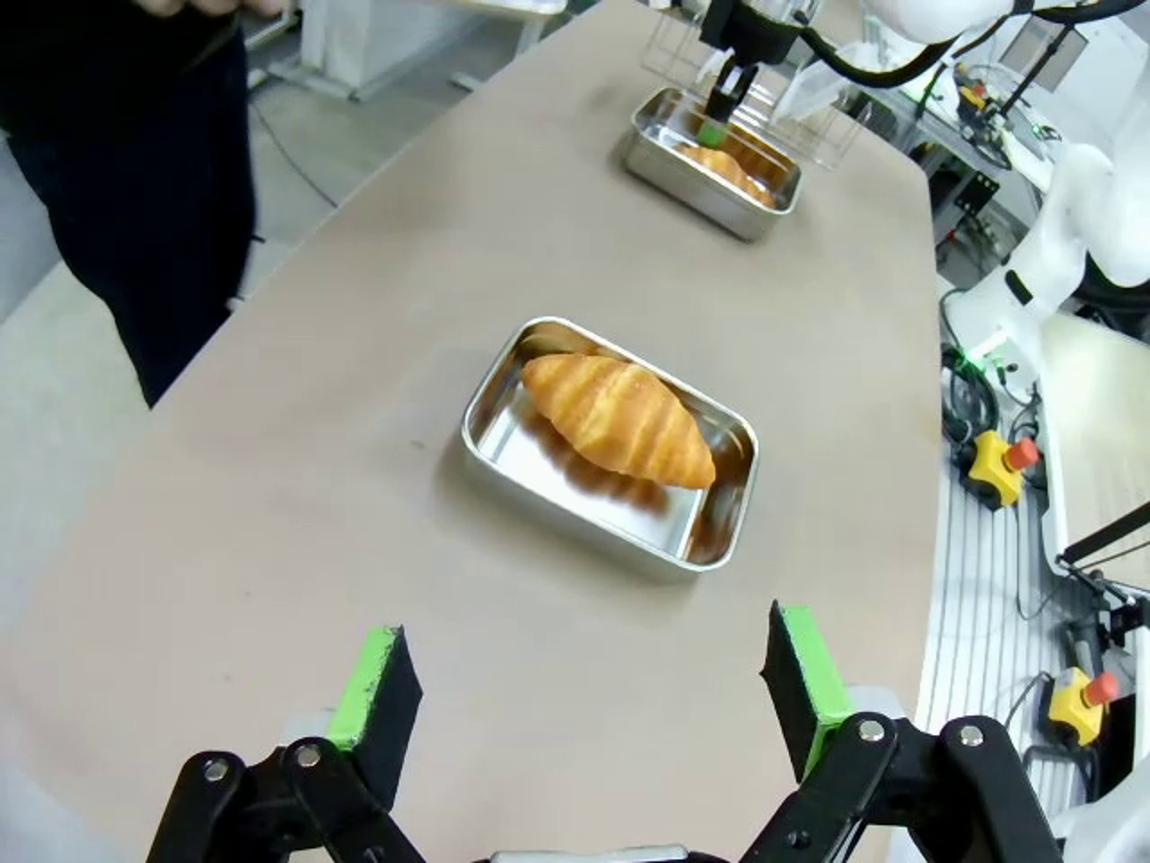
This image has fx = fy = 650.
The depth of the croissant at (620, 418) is 420 millimeters.
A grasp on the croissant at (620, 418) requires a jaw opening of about 71 millimeters.
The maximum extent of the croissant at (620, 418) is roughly 118 millimeters.
